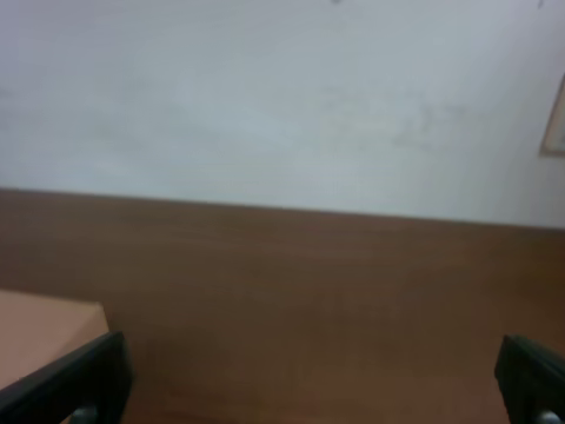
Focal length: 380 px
What is the distance between the camera and pixel column 197, row 161? -> about 0.667 m
Between pixel column 274, row 328 and pixel column 164, row 148, how far is it? -> about 0.388 m
How far back from the lens is pixel column 290, row 176? -> about 0.655 m
What depth would a depth sensor at the camera report for pixel column 254, row 262? -> about 0.530 m
Checking: how far is pixel column 274, row 328 from my camera right now? -> about 0.419 m
depth of pixel column 151, row 196 -> about 0.708 m
I'd like the distance from the camera to pixel column 288, row 120. -> about 0.614 m
